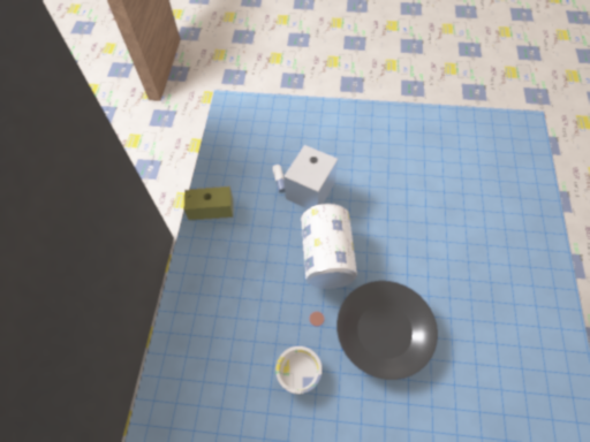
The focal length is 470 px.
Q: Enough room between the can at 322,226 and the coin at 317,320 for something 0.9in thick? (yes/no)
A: Yes
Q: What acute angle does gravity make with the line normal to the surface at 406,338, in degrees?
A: Roughly 2°
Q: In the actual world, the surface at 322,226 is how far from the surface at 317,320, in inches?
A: Roughly 5.5in
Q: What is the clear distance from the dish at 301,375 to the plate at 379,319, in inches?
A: Roughly 1.4in
